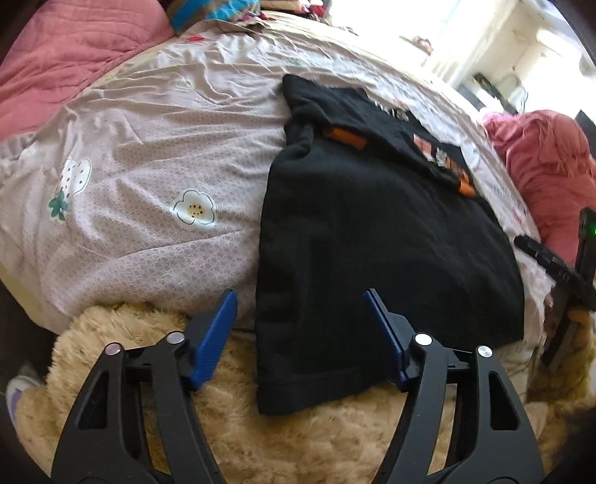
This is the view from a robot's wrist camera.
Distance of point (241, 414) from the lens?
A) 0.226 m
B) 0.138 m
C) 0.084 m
C
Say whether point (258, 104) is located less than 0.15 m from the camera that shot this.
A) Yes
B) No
B
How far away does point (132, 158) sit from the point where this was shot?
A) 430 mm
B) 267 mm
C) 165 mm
C
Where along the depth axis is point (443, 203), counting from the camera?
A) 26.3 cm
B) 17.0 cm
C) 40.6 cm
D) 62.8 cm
A
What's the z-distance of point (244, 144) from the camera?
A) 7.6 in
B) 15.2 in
A
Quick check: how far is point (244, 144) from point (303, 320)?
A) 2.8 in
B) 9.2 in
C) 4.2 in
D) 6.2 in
D
